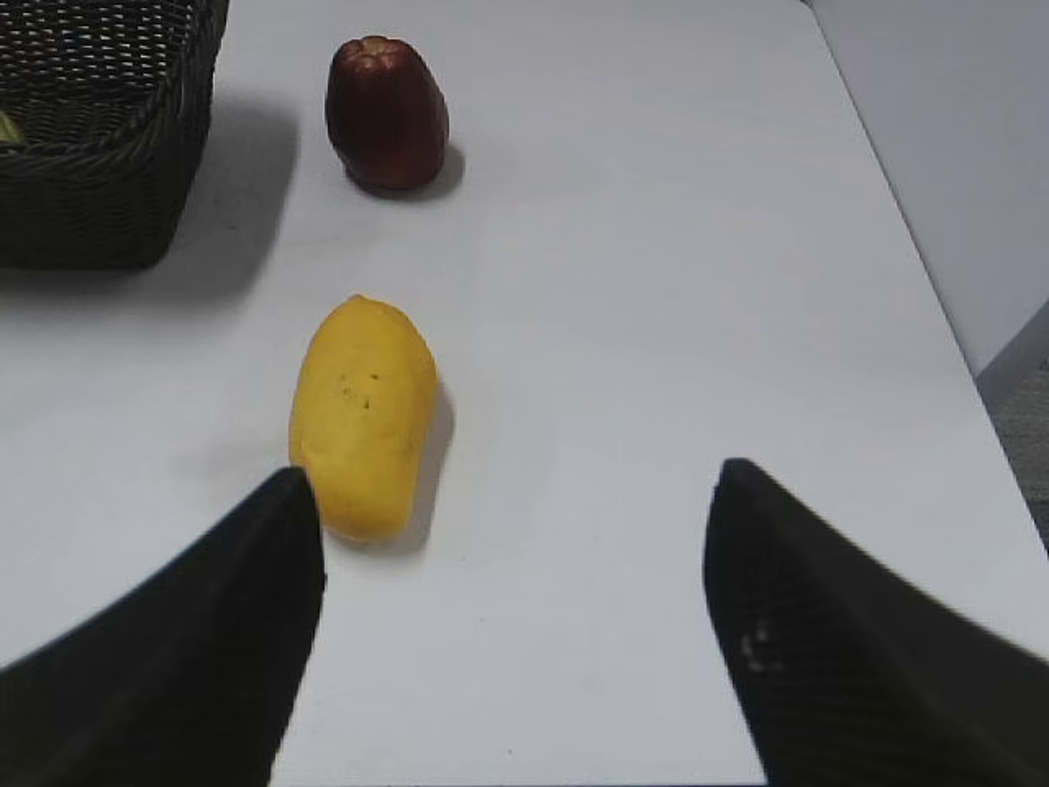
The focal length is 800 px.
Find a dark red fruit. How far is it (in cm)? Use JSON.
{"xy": [385, 113], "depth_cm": 46.8}
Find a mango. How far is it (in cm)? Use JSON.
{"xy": [364, 415], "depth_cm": 34.4}
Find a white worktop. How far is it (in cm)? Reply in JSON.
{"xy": [656, 297], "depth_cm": 45.6}
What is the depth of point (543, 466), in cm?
38.9
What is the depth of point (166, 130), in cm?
39.3
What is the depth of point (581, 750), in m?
0.31
